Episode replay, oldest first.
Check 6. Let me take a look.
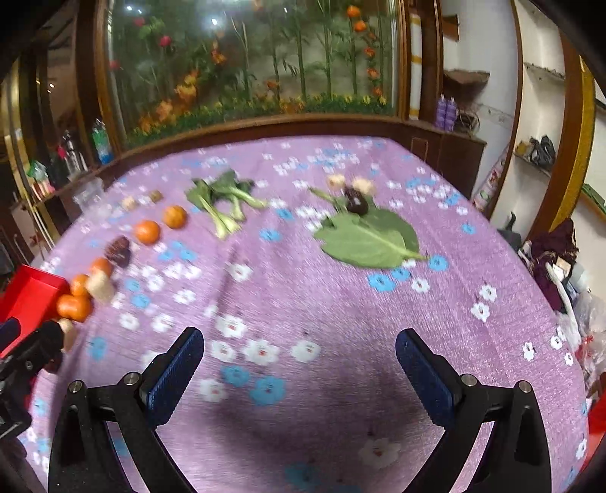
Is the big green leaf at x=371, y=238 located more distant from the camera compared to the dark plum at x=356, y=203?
no
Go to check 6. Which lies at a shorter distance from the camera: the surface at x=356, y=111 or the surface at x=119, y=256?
surface at x=119, y=256
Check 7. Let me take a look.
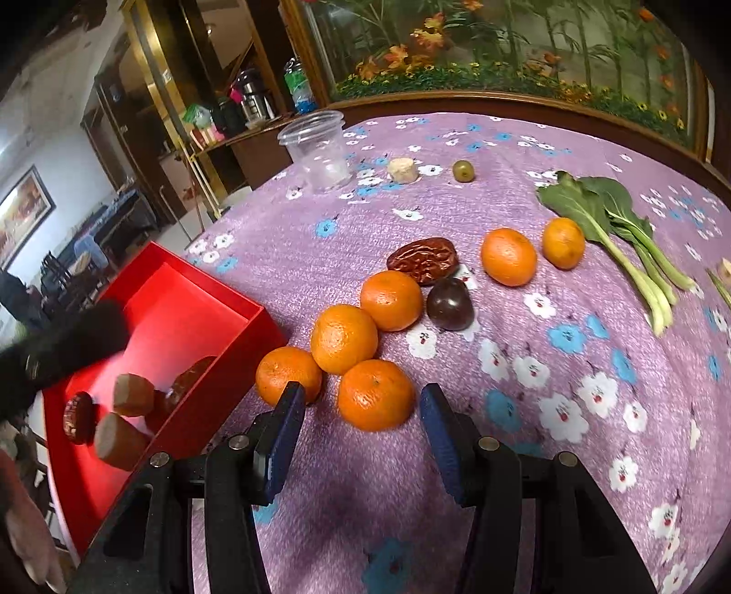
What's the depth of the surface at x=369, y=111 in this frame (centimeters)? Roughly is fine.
99
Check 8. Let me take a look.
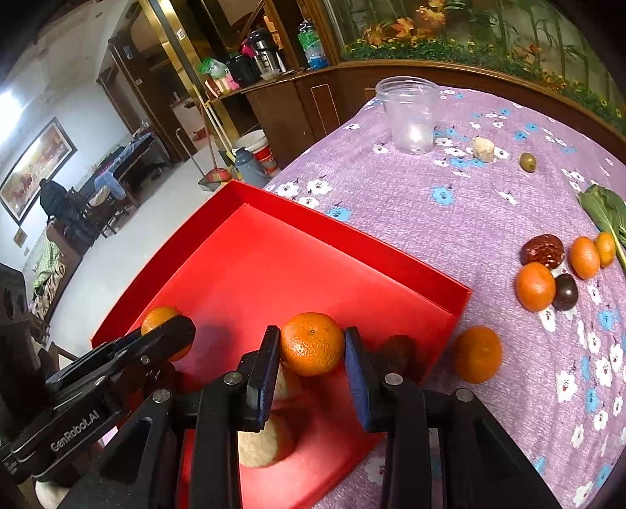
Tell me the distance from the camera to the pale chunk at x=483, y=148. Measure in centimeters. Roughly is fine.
19
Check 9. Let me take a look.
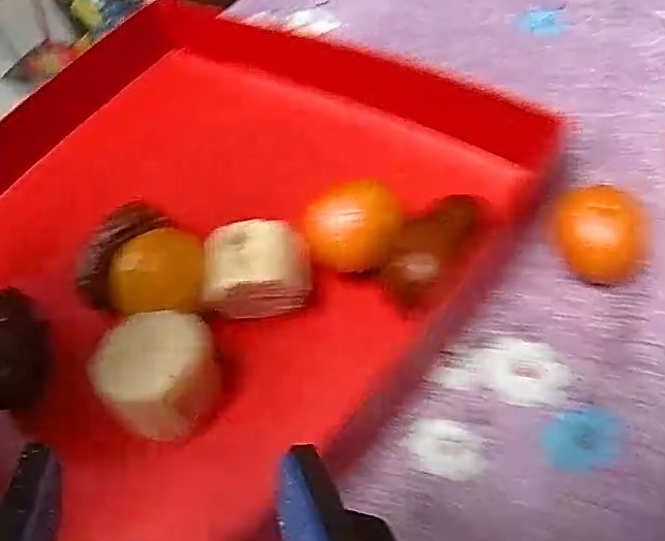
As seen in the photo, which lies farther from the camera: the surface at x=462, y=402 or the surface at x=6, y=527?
surface at x=462, y=402
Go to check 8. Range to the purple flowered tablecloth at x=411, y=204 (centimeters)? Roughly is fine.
20
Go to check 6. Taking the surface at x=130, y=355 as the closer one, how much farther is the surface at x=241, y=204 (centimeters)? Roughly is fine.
17
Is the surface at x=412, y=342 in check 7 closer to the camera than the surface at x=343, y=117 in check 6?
yes
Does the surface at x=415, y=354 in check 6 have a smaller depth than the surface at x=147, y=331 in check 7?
yes
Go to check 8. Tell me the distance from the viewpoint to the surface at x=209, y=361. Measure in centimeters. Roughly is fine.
16
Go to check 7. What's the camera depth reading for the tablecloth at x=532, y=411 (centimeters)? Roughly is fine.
11
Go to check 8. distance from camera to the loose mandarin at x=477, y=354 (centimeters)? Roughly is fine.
10
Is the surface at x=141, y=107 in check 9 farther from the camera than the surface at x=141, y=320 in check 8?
yes
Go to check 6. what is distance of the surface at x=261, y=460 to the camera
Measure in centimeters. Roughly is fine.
11
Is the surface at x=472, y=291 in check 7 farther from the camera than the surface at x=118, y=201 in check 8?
no
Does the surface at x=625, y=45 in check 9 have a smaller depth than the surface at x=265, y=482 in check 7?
no
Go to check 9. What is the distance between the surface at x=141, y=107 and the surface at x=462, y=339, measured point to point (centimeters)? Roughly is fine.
20
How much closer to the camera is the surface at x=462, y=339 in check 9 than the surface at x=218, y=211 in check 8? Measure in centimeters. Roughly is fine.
3
